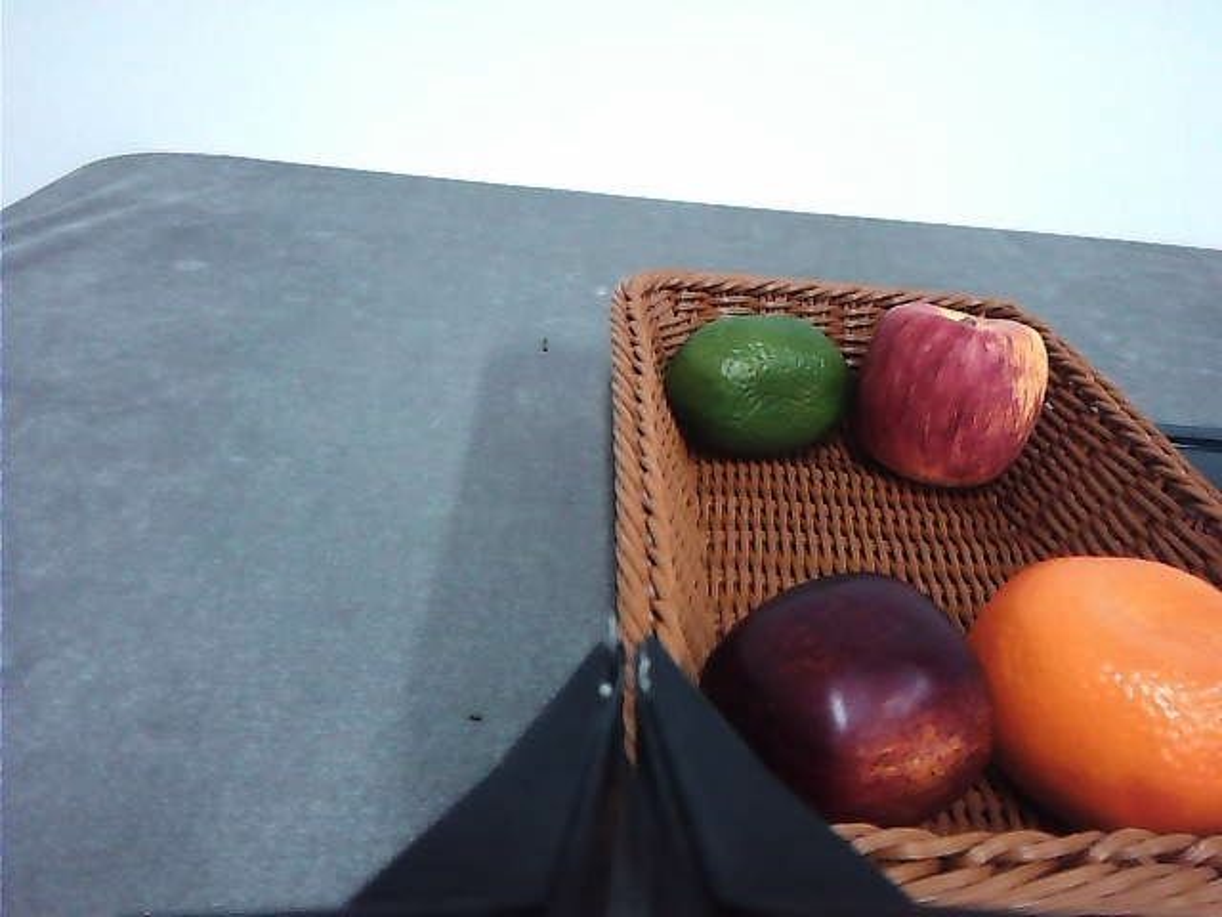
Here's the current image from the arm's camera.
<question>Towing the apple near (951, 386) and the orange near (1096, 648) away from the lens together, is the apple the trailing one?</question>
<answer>no</answer>
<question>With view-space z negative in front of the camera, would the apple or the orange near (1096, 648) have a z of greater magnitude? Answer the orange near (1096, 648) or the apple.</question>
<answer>the apple</answer>
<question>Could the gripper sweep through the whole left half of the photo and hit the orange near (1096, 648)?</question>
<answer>no</answer>
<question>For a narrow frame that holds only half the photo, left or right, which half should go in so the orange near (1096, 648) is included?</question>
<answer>right</answer>
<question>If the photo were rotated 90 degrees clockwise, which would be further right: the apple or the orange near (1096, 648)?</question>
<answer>the apple</answer>
